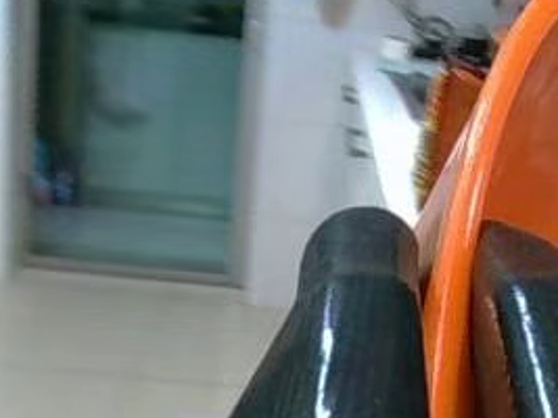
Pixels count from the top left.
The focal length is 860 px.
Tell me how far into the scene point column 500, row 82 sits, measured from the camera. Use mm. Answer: 101mm
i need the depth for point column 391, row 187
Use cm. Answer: 74.7cm
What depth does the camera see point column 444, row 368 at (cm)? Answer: 7.7cm
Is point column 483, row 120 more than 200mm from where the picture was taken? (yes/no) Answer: no
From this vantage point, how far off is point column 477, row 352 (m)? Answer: 0.077m
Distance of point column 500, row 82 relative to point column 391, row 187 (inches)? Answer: 25.6in
